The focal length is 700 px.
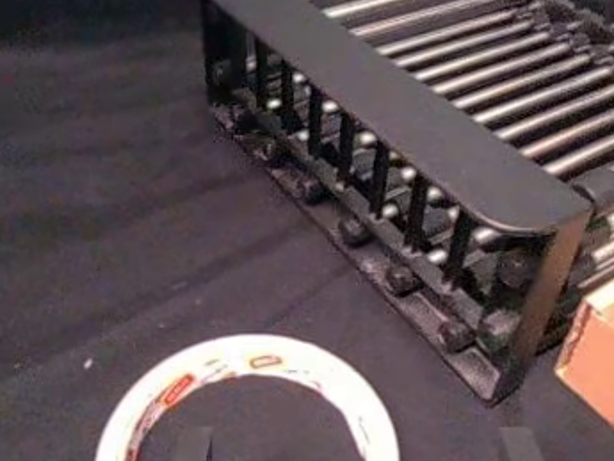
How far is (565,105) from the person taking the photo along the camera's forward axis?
14.17 inches

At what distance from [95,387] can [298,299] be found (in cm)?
8.2

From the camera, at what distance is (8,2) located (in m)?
0.473

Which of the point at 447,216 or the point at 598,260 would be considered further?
the point at 447,216

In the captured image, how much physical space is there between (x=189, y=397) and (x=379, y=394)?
66 mm

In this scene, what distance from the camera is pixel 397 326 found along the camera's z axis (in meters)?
0.267

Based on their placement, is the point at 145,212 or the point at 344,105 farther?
the point at 145,212

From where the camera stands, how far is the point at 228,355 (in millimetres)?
246

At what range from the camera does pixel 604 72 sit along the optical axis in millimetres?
390

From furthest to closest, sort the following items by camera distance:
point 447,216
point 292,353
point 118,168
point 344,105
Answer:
point 118,168
point 447,216
point 292,353
point 344,105

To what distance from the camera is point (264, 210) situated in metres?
0.317

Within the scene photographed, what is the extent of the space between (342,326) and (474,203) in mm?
98

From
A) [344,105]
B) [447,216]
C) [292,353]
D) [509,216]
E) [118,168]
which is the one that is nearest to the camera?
[509,216]

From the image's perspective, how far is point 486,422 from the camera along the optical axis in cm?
23.5

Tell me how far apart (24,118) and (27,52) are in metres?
0.074

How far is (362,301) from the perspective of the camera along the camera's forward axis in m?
0.276

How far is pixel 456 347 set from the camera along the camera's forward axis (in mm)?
248

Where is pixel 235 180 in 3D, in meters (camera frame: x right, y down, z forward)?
(-0.033, -0.023, 0.333)

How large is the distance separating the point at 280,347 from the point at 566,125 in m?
0.208

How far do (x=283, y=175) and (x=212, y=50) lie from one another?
7.8 cm

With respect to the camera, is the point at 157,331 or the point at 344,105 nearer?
the point at 344,105

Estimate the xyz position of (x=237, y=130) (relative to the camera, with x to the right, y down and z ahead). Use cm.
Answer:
(-3.5, -5.0, 35.5)

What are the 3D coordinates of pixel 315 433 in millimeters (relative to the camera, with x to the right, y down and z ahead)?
(3, 67, 232)
